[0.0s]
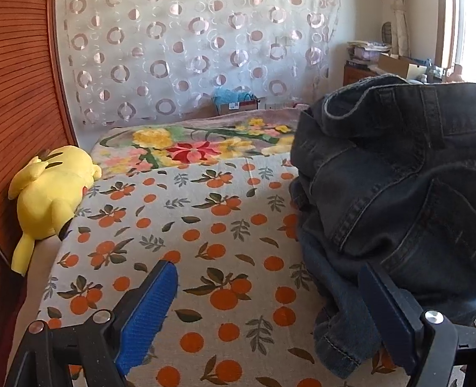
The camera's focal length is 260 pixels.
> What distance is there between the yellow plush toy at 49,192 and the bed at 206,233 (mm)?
Straight-line distance, the yellow plush toy at 49,192 to the bed at 206,233: 510 millimeters.
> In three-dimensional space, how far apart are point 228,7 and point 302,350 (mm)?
From point 228,7 to point 302,350 it is 2018 millimeters.
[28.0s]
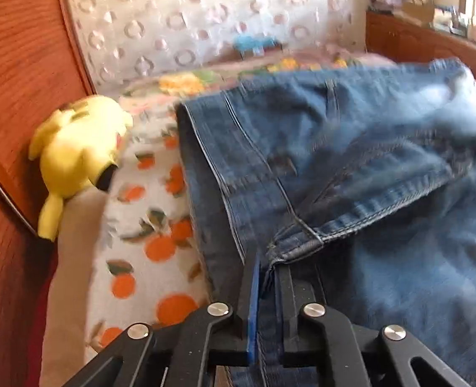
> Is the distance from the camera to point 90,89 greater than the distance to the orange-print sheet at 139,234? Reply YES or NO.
YES
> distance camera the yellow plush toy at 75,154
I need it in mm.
The distance between the lens and the yellow plush toy at 75,154 is 487 millimeters.
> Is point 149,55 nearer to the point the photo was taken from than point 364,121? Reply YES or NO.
NO
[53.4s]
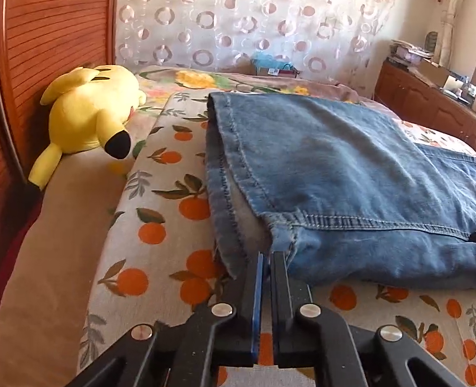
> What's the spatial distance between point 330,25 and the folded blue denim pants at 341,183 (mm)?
In the real scene, point 330,25 and the folded blue denim pants at 341,183 are separated by 2033 millimeters, point to point.
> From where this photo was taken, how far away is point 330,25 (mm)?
Measured from the camera, point 330,25 is 1611 millimeters away.
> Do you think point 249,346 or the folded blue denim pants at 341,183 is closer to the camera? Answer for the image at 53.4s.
Looking at point 249,346 and the folded blue denim pants at 341,183, the camera sits closer to point 249,346.
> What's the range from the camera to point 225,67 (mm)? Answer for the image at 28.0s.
The depth at point 225,67 is 1165 millimeters.
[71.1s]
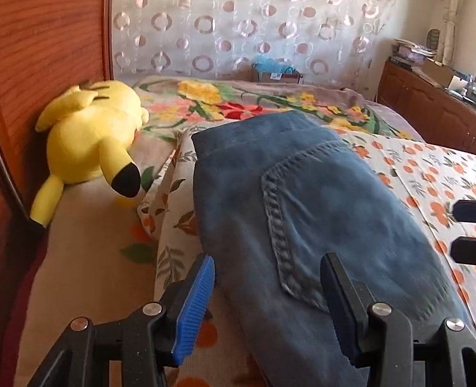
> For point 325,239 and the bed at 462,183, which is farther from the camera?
Between point 325,239 and the bed at 462,183, the more distant from the lens is the bed at 462,183.
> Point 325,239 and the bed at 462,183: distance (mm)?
Measured point to point, point 325,239 and the bed at 462,183 are 364 millimeters apart.
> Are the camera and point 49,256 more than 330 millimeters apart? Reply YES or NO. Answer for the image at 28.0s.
YES
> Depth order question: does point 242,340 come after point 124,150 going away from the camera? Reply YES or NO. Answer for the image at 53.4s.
NO
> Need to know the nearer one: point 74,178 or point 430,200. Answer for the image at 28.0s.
Of point 74,178 and point 430,200, the camera is closer to point 430,200.
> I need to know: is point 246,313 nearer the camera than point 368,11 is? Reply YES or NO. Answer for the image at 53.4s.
YES
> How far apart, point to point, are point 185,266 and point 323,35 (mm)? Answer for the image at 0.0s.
Between point 185,266 and point 323,35, the distance is 2110 millimeters.
